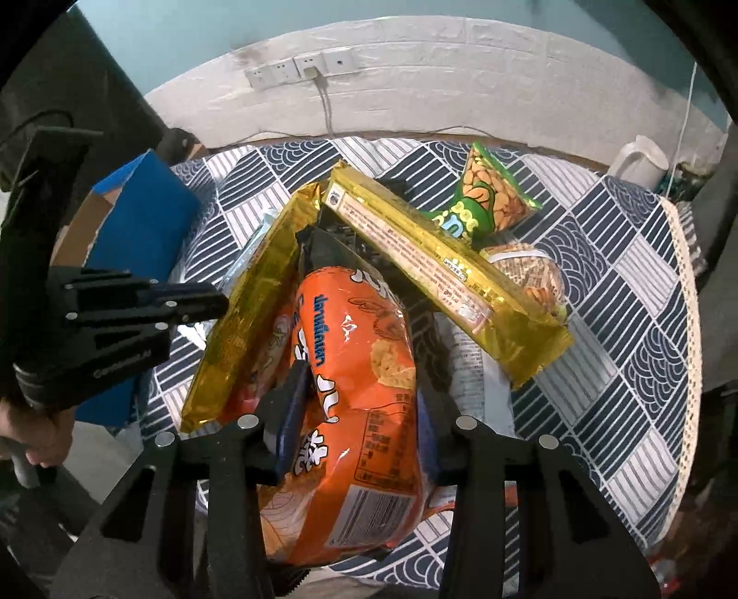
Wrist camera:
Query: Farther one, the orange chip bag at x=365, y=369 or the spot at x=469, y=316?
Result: the spot at x=469, y=316
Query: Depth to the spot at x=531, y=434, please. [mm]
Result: It's 175 millimetres away.
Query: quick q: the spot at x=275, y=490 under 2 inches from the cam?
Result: no
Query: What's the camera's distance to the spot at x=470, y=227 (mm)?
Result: 187 millimetres from the camera.
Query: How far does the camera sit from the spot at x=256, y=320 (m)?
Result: 0.189 metres.
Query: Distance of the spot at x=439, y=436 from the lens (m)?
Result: It's 0.074 metres away.
